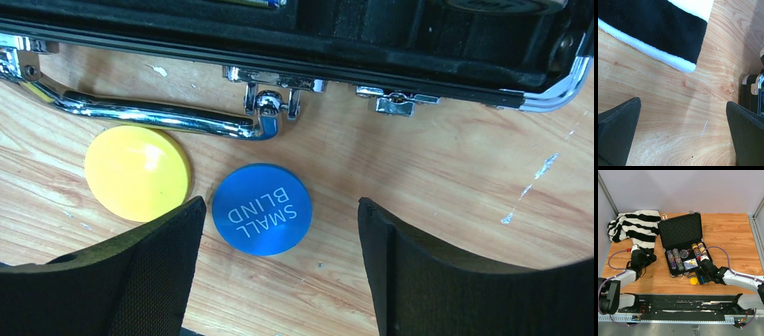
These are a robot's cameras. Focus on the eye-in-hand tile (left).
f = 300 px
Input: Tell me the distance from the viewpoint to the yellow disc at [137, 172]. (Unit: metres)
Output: 0.145 metres
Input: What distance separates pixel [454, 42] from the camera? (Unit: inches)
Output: 4.9 inches
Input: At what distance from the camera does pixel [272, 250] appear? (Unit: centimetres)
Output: 15.6 centimetres
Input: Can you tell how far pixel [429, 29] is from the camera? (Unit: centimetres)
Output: 11.7 centimetres
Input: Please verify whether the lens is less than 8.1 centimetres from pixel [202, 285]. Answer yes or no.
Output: no
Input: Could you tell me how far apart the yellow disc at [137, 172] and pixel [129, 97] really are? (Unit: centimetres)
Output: 3.5 centimetres
